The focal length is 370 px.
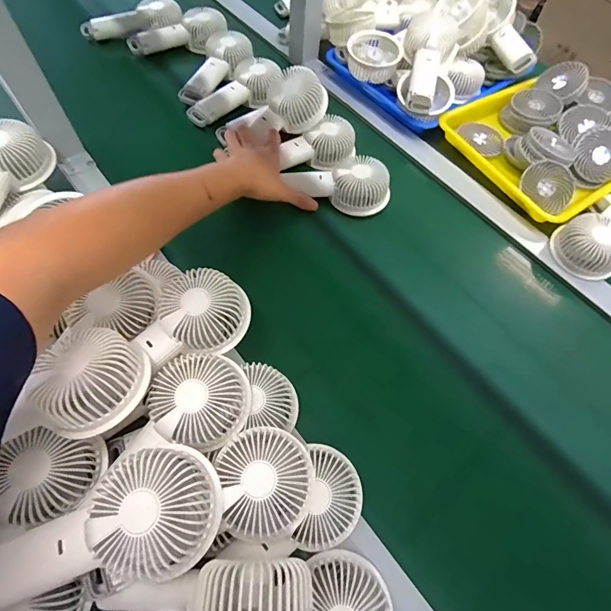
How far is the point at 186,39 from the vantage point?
681 mm

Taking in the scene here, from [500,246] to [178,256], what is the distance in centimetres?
44.3

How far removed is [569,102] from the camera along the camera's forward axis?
2.012 ft

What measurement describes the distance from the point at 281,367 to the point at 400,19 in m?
0.669

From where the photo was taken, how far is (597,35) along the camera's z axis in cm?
159.7

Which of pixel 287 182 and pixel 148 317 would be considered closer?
pixel 148 317

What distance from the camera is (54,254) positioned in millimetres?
243

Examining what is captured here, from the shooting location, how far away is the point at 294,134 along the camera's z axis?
0.564 metres

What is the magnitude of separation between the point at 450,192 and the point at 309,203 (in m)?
0.222

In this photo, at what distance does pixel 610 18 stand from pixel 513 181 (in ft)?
5.553

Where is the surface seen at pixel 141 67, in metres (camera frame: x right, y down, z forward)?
(-0.308, -0.447, 0.706)

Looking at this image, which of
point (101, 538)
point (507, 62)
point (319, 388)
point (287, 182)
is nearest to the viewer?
point (101, 538)

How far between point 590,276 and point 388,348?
0.303 m

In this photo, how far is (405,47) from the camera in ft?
2.014

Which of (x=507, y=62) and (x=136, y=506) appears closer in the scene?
(x=136, y=506)

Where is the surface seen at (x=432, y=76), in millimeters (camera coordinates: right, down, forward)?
(198, -358, 584)

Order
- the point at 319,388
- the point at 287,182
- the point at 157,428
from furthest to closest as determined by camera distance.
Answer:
the point at 287,182 → the point at 319,388 → the point at 157,428

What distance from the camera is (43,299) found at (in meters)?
0.240

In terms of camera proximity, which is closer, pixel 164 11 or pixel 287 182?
pixel 287 182

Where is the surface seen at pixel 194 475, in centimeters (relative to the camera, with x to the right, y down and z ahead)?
(-8.2, 12.7, 27.8)

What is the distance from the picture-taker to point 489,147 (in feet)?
1.953

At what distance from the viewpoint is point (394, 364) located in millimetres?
451

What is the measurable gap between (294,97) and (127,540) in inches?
21.79
